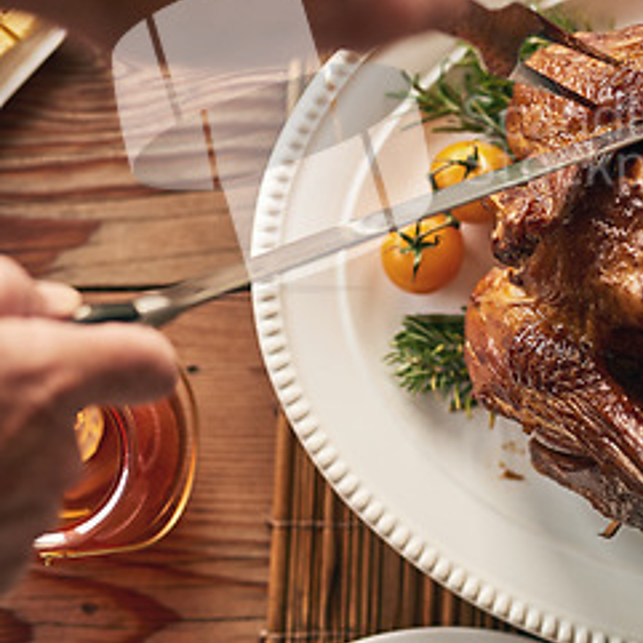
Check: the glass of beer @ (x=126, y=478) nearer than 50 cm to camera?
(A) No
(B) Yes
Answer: A
